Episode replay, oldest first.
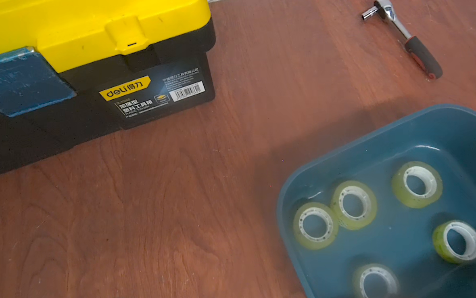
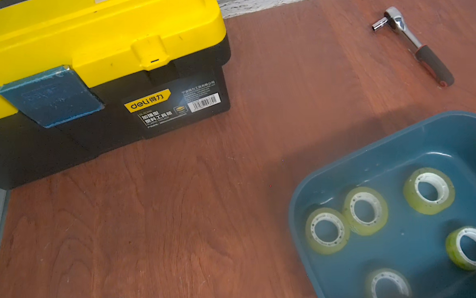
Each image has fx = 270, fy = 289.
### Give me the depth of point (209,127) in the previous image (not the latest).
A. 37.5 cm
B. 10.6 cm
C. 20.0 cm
A

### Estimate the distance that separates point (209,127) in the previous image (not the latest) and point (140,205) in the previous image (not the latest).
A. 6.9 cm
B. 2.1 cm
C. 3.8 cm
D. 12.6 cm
D

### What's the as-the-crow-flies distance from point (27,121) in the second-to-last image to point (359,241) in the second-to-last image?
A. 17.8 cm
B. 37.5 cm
B

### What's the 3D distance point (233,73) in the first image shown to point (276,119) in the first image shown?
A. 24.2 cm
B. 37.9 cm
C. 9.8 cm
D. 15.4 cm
C

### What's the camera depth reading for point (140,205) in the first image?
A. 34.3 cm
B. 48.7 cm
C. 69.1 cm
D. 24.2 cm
A

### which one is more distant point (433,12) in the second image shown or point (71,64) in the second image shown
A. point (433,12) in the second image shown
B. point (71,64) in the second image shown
A

